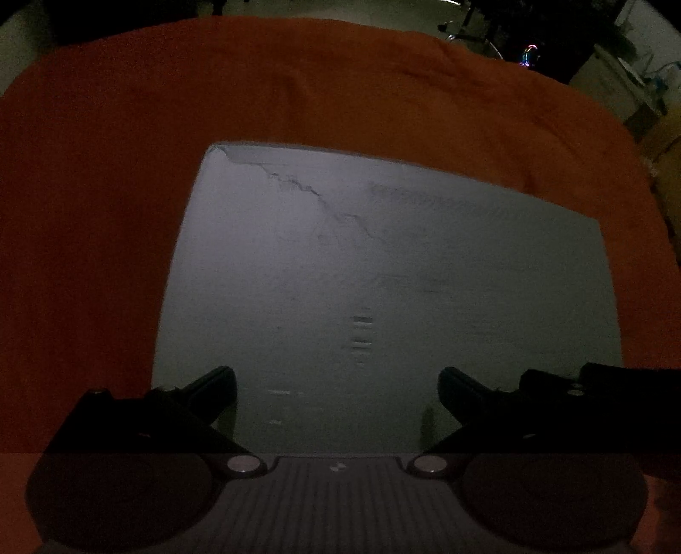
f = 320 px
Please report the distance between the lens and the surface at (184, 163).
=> 31.1 cm.
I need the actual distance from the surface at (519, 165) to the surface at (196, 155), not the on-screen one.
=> 42.3 cm or so.
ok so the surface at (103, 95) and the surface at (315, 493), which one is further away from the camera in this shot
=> The surface at (103, 95), it's more distant.
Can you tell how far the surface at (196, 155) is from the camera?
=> The camera is 31.7 cm from the surface at (196, 155).
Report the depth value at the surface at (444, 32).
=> Somewhere near 150.3 cm.
